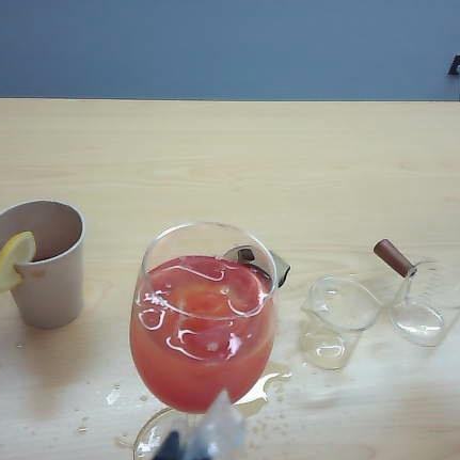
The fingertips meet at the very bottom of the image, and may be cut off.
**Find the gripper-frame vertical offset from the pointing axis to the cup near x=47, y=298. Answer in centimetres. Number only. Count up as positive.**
-14.2

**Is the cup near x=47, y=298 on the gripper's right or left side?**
left

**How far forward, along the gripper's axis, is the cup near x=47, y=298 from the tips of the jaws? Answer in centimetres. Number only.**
26.5

